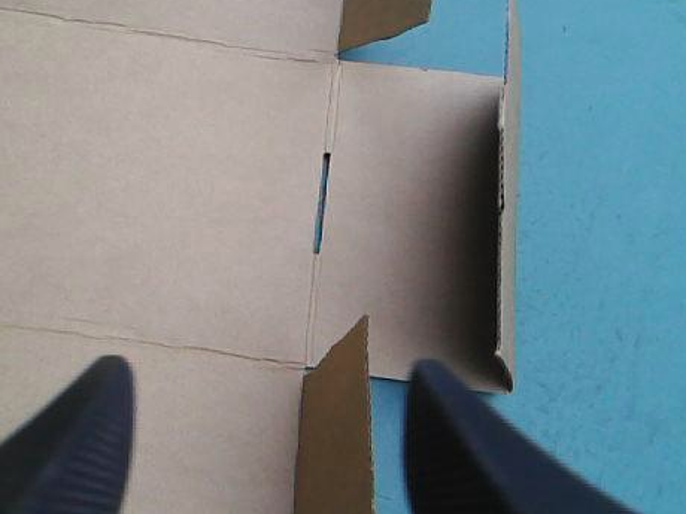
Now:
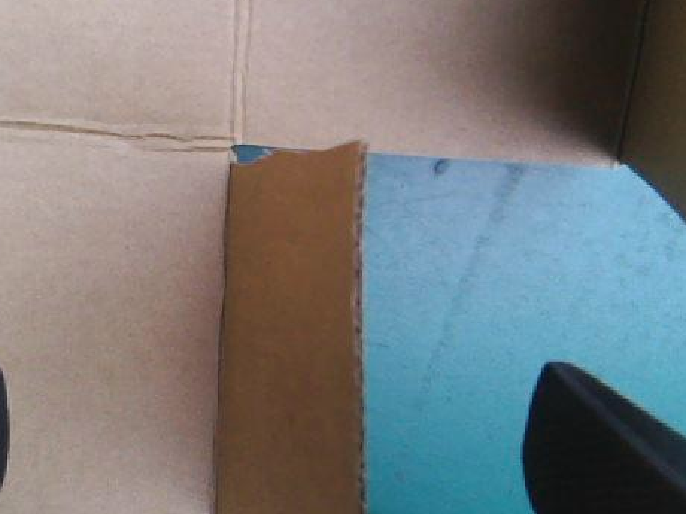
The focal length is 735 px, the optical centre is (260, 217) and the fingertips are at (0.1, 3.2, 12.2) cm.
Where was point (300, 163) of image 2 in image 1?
[338, 351]
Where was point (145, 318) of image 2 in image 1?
[255, 453]
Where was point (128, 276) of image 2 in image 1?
[248, 430]
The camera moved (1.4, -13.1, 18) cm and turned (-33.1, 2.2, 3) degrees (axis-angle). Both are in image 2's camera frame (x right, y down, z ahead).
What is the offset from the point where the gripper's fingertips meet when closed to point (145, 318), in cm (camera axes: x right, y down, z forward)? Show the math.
In image 1: (255, 453)
Lens distortion: small
Corrected for the turn = (255, 453) rotated by (33.1, -2.2, -3) degrees = (227, 17)
Parallax in y = 17 − 318 = -301 px
Pixels from centre = 17 − 217 = -200 px
Depth = (focal length × move down − pixels from centre × move ahead) / parallax = (735 × (-13.1) − (-200) × 18) / (-301) = (-9628.5 − (-3600)) / (-301) = -6028.5 / (-301) = 20.0 cm
Right of the camera = (x − centre x) × depth / focal length = (145 − 260) × 20.0 / 735 = -3.1 cm
Down from the camera = (y − centre y) × depth / focal length = (318 − 217) × 20.0 / 735 = 2.7 cm
Offset = (right, down, depth) − fingertips = (-3.1, 2.7, 20.0) − (0.1, 3.2, 12.2) = (-3.2, -0.5, 7.8) cm
Is that point where the fingertips would close? no
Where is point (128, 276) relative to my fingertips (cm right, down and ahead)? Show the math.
In image 1: (248, 430)
Lens distortion: small
Corrected for the turn = (248, 430) rotated by (33.1, -2.2, -3) degrees = (219, -6)
Parallax in y = -6 − 276 = -282 px
Pixels from centre = -6 − 217 = -223 px
Depth = (focal length × move down − pixels from centre × move ahead) / parallax = (735 × (-13.1) − (-223) × 18) / (-282) = (-9628.5 − (-4014)) / (-282) = -5614.5 / (-282) = 19.9 cm
Right of the camera = (x − centre x) × depth / focal length = (128 − 260) × 19.9 / 735 = -3.6 cm
Down from the camera = (y − centre y) × depth / focal length = (276 − 217) × 19.9 / 735 = 1.6 cm
Offset = (right, down, depth) − fingertips = (-3.6, 1.6, 19.9) − (0.1, 3.2, 12.2) = (-3.7, -1.6, 7.7) cm
Is that point where the fingertips would close? no
